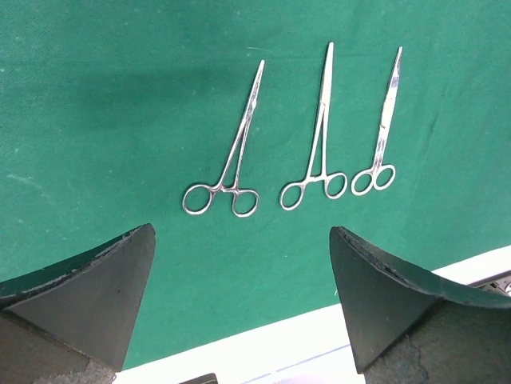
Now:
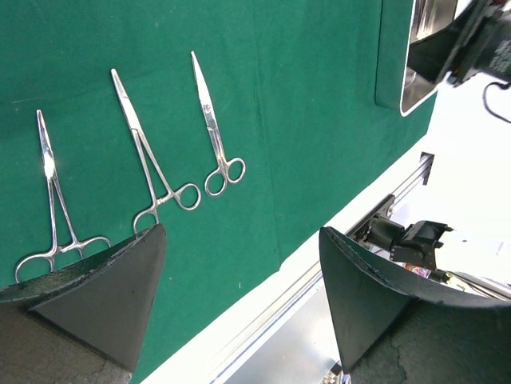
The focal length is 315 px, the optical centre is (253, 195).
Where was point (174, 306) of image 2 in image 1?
[276, 284]
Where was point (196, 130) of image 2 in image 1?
[370, 123]
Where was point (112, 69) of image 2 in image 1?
[331, 42]
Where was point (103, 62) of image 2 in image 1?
[327, 33]
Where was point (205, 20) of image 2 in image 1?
[425, 19]
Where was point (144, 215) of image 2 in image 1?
[293, 187]
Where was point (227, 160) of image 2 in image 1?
[382, 164]
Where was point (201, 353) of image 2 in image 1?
[275, 340]
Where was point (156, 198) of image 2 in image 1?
[310, 175]
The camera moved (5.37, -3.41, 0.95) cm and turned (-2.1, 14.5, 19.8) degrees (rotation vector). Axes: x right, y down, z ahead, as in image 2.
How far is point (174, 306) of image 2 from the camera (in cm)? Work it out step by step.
In image 1: (276, 284)
Lens distortion: small
Without the rotation = (276, 284) rotated by (2.1, -14.5, -19.8) degrees = (224, 273)
Shift in x = 224 - 174 = 50 px
Pixels from centre = 224 - 253 = -29 px
Depth = (focal length · move right - pixels from centre · move ahead) / shift = (315 · 5.37 - (-29) · 0.95) / 50 = (1691.55 - (-27.55)) / 50 = 1719.1 / 50 = 34.4 cm
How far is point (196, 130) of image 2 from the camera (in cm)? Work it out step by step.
In image 1: (370, 123)
Lens distortion: small
Without the rotation = (370, 123) rotated by (2.1, -14.5, -19.8) degrees = (256, 94)
Shift in x = 256 - 196 = 60 px
Pixels from centre = 256 - 253 = 3 px
Depth = (focal length · move right - pixels from centre · move ahead) / shift = (315 · 5.37 - 3 · 0.95) / 60 = (1691.55 - 2.85) / 60 = 1688.7 / 60 = 28.1 cm
